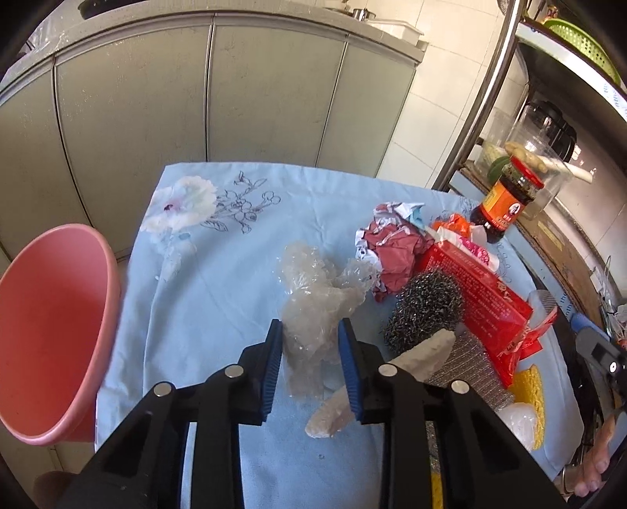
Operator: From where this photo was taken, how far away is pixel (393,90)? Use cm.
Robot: It's 70.8 cm away.
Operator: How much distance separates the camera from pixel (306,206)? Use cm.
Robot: Estimated at 24.5 cm.
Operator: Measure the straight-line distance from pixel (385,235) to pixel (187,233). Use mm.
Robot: About 158 mm.
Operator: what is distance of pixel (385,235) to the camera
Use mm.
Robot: Pixel (385,235) sits about 170 mm away.
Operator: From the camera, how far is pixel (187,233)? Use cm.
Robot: Approximately 18.3 cm.
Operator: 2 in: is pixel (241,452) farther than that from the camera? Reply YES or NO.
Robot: YES
